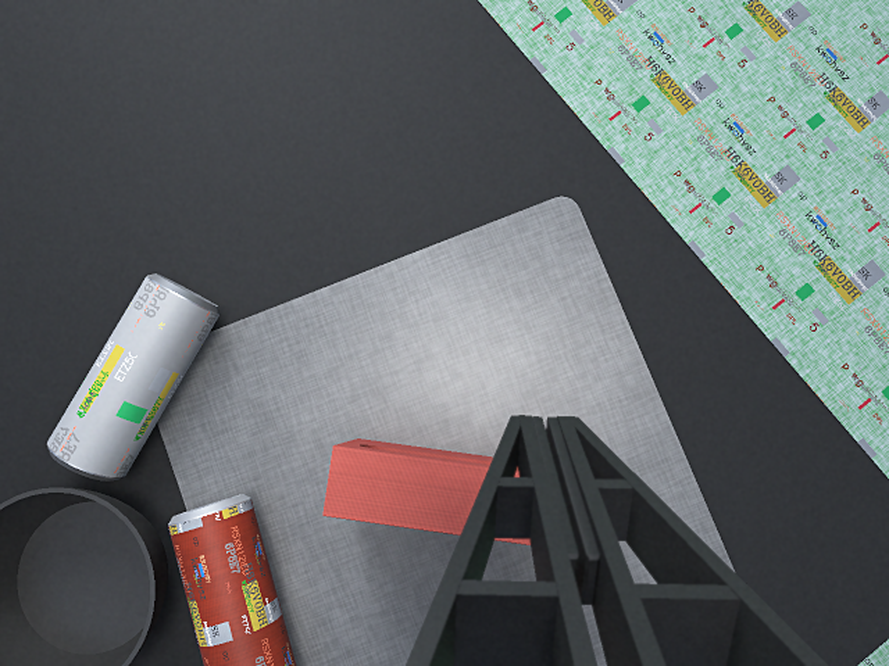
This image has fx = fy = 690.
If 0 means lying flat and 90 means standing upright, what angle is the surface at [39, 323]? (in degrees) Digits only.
0
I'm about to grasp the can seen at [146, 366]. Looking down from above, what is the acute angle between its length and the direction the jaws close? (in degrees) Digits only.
62
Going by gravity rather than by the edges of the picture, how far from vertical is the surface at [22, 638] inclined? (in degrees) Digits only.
19
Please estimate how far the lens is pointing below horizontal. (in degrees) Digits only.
84
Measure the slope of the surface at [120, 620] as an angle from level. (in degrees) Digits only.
0
